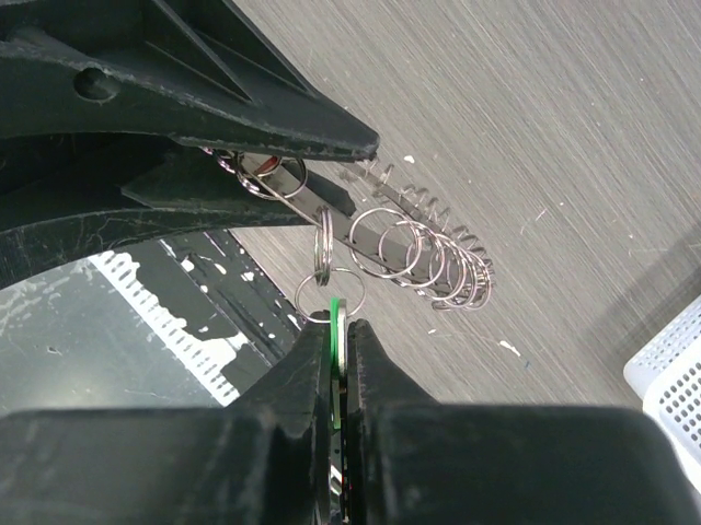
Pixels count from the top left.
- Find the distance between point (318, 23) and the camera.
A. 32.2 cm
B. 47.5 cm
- B
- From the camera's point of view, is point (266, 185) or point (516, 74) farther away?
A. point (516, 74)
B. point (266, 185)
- A
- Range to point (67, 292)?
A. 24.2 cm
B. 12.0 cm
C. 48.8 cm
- C
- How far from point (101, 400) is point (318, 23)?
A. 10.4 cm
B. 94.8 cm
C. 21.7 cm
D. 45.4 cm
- D
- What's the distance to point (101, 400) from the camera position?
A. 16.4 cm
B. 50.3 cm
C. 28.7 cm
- B
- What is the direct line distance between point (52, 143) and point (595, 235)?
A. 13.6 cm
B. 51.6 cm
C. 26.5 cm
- B
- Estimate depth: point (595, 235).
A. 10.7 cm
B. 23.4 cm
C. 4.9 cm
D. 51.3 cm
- D
